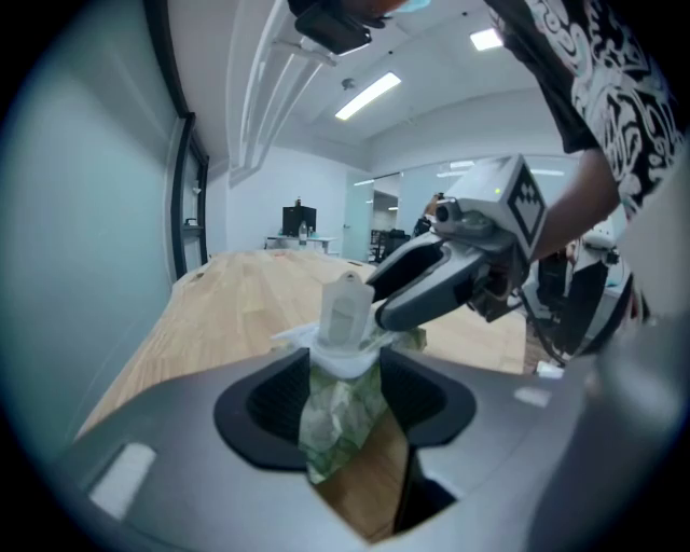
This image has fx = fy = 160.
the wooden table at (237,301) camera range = 0.324 m
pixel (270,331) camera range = 0.246 m
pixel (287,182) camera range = 2.941 m
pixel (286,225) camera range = 2.651 m
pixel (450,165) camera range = 2.611 m
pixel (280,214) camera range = 3.001 m
